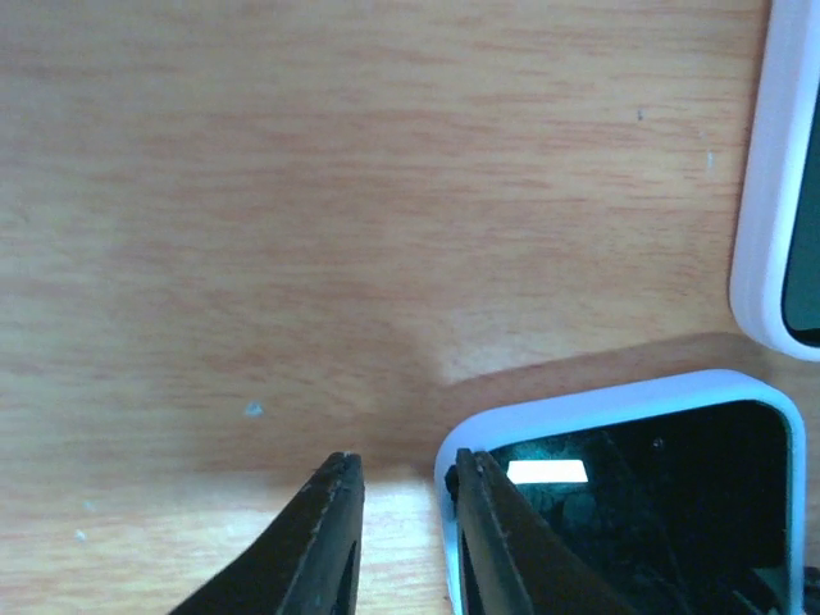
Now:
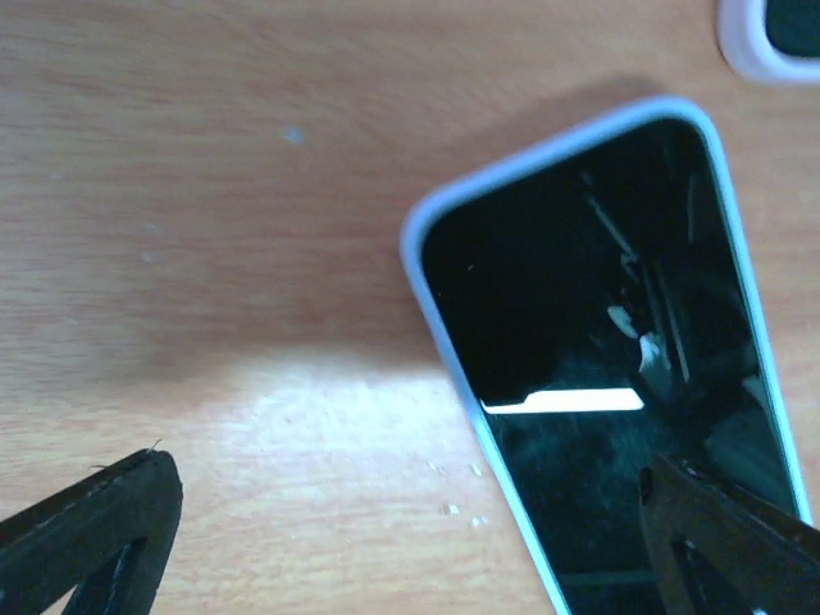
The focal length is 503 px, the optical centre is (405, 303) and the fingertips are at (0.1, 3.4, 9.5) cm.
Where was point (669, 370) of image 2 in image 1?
out of view
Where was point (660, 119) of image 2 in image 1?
[746, 400]
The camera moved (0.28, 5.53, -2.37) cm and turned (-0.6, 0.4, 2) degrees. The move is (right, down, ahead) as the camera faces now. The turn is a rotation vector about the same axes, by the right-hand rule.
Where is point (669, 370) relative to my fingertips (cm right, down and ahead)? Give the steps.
Match in image 1: out of view, so can't triangulate
Estimated depth ≈ 13.0 cm
Right of the camera = (x − centre x) × depth ÷ focal length = (669 − 405) × 13.0 ÷ 503 = 6.8 cm
Down from the camera = (y − centre y) × depth ÷ focal length = (370 − 303) × 13.0 ÷ 503 = 1.7 cm
From the fingertips = (right, down, depth) − fingertips = (6.8, 1.7, 13.0) − (0.1, 3.4, 9.5) = (6.7, -1.7, 3.5) cm
Between the fingers? no
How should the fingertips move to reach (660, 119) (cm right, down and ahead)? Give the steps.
Match in image 1: (746, 400)
Lens distortion: small
Corrected for the turn = (746, 400) rotated by (0.6, -0.4, -2) degrees = (743, 382)
Disparity in y = 382 − 119 = 263 px
Pixels from centre = 382 − 303 = 79 px
Depth = (focal length × move down − pixels from centre × move ahead) ÷ disparity = (503 × 5.53 − 79 × (-2.37)) ÷ 263 = (2781.59 − (-187.23)) ÷ 263 = 2968.82 ÷ 263 = 11.3 cm
Right of the camera = (x − centre x) × depth ÷ focal length = (660 − 405) × 11.3 ÷ 503 = 5.7 cm
Down from the camera = (y − centre y) × depth ÷ focal length = (119 − 303) × 11.3 ÷ 503 = -4.1 cm
From the fingertips = (right, down, depth) − fingertips = (5.7, -4.1, 11.3) − (0.1, 3.4, 9.5) = (5.6, -7.5, 1.8) cm
Between the fingers? no
